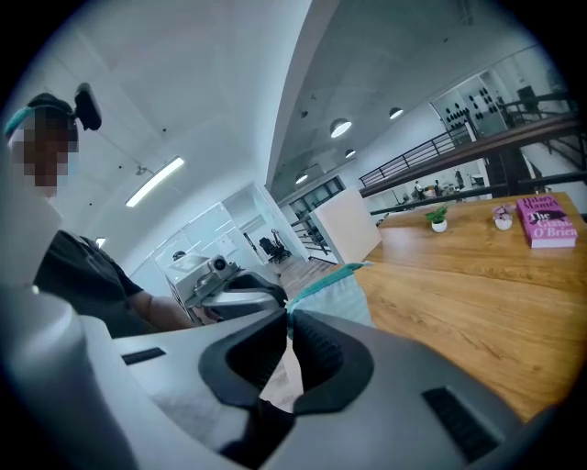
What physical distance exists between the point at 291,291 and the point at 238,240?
1.526 metres

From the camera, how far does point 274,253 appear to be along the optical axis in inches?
188.62

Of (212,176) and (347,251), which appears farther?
(212,176)

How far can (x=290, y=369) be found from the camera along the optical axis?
0.324m

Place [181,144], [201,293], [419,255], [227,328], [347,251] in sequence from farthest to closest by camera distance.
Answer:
[181,144]
[347,251]
[419,255]
[201,293]
[227,328]

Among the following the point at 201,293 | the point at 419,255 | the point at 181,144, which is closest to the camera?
the point at 201,293

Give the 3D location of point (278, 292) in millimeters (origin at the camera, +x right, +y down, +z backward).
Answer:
(-15, 52, -132)

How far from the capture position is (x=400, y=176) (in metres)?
0.708

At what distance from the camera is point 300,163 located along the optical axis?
4579 mm

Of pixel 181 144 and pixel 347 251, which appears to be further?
pixel 181 144

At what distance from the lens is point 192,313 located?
0.480ft

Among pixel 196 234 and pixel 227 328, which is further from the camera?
pixel 196 234

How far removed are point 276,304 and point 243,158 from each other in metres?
3.395

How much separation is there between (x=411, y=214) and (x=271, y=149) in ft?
6.049

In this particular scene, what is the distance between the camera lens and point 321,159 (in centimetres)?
468.3

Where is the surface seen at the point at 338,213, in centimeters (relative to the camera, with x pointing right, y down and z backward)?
(19.4, -11.5, -57.7)

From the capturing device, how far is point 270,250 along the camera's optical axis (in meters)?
4.862

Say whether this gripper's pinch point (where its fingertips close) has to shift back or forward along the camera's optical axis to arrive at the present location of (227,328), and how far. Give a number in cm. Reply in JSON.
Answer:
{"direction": "back", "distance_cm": 3.9}

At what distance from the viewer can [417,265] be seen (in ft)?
1.212

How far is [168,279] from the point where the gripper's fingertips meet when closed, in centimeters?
18.7

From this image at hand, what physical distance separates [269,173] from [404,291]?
2.707m

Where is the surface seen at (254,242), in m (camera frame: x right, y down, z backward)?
(-1.443, 0.099, -4.962)

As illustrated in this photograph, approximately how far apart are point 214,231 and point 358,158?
6.424m

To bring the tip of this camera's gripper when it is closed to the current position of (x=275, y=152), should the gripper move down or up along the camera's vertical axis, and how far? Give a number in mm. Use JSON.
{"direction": "up", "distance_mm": 1365}

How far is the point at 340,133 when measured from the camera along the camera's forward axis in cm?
235.7

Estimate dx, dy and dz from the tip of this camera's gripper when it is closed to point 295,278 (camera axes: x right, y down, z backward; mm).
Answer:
(45, 751, -2730)

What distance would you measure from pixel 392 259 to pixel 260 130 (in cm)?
214.8
